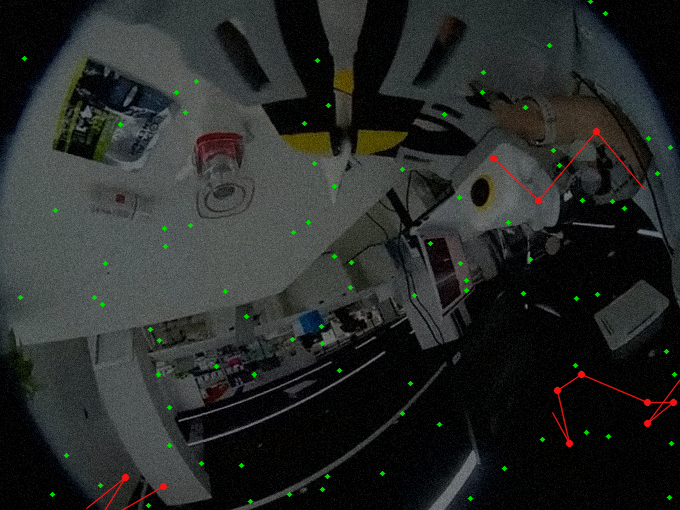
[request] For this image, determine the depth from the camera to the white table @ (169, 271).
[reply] 44.0 centimetres or so.
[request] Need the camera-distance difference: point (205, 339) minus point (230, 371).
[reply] That's about -207.6 centimetres.
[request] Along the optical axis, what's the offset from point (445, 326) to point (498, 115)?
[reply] That's about -397.1 centimetres.
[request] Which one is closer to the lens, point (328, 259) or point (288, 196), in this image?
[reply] Point (288, 196) is closest.
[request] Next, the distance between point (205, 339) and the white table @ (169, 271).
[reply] They're about 181.9 centimetres apart.
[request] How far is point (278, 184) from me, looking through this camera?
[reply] I'd estimate 37.7 centimetres.
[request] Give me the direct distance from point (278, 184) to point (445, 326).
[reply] Around 463.1 centimetres, point to point.
